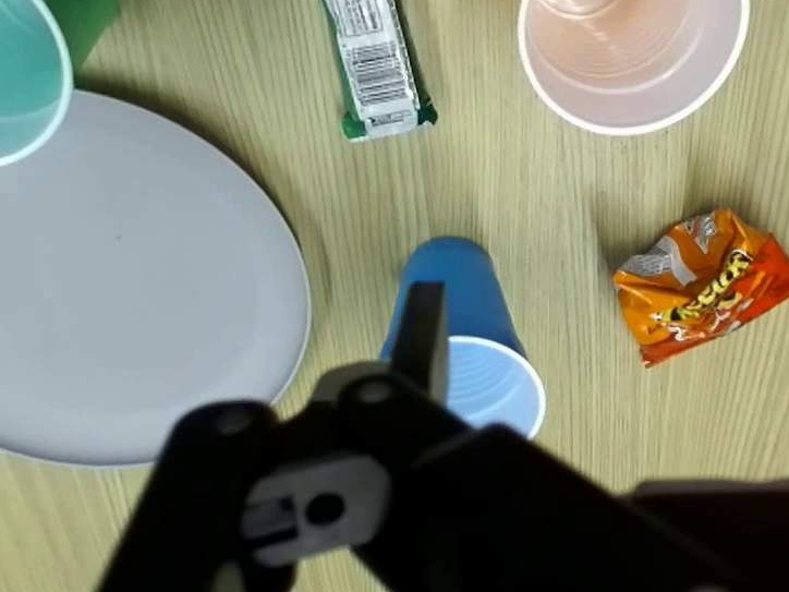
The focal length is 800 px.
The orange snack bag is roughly 10.6 cm across.
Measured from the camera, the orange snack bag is 47.2 cm away.
